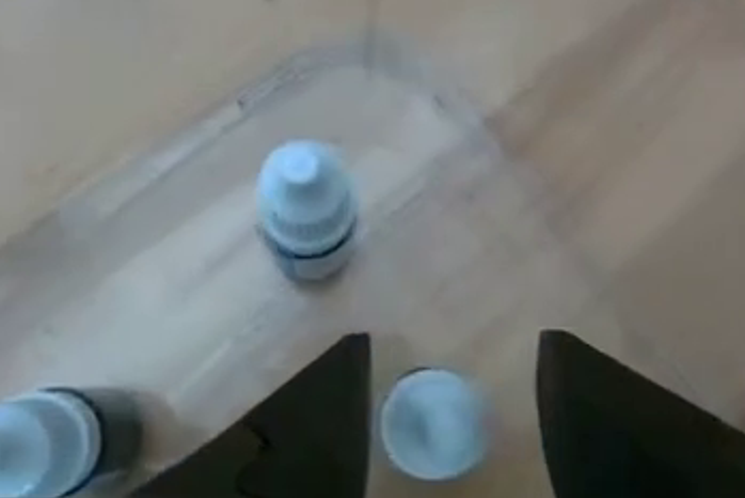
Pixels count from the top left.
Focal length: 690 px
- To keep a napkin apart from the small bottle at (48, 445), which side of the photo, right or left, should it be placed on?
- Right
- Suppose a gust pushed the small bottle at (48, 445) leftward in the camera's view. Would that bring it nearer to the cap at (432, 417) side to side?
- No
